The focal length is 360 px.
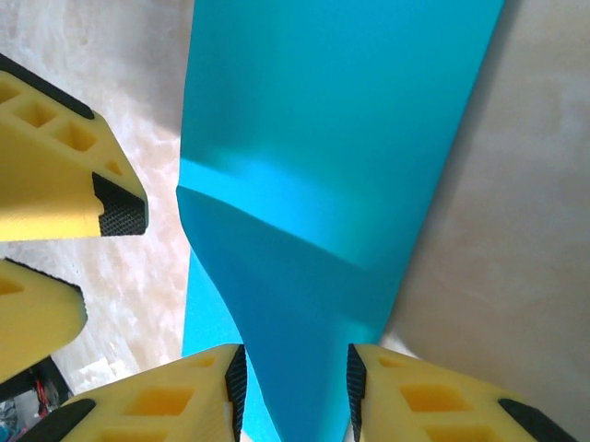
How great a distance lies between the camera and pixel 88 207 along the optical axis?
0.359 feet

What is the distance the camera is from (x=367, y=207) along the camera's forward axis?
0.323 feet

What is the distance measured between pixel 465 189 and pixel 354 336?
0.179ft

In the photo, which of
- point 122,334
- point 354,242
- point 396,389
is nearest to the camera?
point 396,389

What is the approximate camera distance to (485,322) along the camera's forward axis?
0.273 ft

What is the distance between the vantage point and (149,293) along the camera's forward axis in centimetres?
20.6

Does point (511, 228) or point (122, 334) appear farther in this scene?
point (122, 334)

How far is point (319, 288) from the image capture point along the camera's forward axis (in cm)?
11.6

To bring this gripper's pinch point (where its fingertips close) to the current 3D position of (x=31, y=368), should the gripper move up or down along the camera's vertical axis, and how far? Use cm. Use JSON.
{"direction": "down", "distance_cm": 14.3}

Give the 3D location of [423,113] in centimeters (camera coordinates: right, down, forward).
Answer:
(3.0, -2.6, 8.4)

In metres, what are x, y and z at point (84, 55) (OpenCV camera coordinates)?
(-0.121, -0.097, 0.206)

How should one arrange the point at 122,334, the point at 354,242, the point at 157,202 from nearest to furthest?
the point at 354,242
the point at 157,202
the point at 122,334

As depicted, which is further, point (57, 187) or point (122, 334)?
point (122, 334)

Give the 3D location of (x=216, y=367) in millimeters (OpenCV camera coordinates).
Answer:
(-17, 30, 76)

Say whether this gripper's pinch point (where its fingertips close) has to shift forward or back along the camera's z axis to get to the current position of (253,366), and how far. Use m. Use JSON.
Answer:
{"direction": "forward", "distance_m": 0.054}

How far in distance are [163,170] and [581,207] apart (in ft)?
0.508

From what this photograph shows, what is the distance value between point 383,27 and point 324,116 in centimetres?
2.6

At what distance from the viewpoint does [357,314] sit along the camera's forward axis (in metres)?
0.107

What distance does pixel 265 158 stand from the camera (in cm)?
12.1

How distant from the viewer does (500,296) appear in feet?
0.263

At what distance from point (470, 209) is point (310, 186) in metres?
0.046

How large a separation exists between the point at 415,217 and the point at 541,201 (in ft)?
0.088

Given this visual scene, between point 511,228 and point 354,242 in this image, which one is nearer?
point 511,228

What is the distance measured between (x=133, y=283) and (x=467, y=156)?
20.1 centimetres

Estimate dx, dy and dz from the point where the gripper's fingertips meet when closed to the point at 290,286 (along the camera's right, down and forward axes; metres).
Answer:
(-0.002, -0.014, 0.031)

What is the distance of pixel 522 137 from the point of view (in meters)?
0.072

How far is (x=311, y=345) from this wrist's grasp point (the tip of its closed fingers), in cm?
3.0
